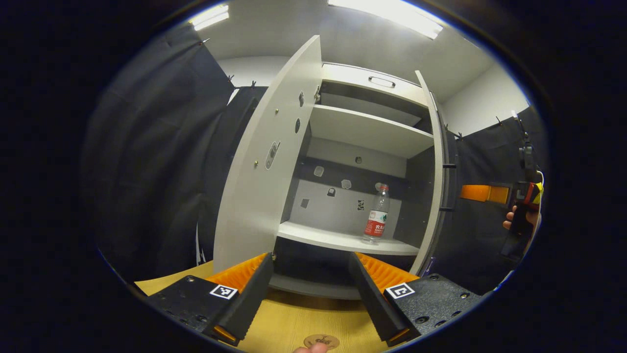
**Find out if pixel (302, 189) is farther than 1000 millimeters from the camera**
no

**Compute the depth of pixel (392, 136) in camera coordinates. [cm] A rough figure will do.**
about 52 centimeters

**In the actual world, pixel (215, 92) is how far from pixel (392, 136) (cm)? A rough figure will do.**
about 109 centimeters

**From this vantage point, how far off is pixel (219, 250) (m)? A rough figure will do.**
about 0.14 meters

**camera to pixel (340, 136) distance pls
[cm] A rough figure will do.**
about 65 centimeters

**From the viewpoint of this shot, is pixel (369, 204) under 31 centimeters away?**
no

